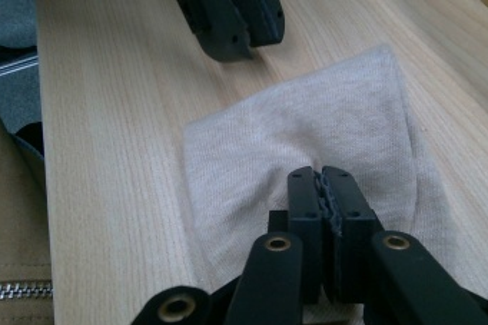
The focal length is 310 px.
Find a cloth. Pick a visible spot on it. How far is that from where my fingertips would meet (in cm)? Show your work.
Where the fingertips would meet: pixel (314, 189), depth ≈ 11.2 cm
Cloth: pixel (306, 112), depth ≈ 10.3 cm
Ahead = object depth - fingertip depth = 10.3 - 11.2 = -0.9 cm
Right of the fingertips ≈ -0.3 cm
Down from the fingertips ≈ -2.6 cm
Straight-line distance = √(ahead² + right² + down²) = √((-0.9)² + (-0.3)² + (-2.6)²) = 2.8 cm
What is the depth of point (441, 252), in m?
0.112
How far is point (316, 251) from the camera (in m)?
0.071
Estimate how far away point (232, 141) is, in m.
0.111
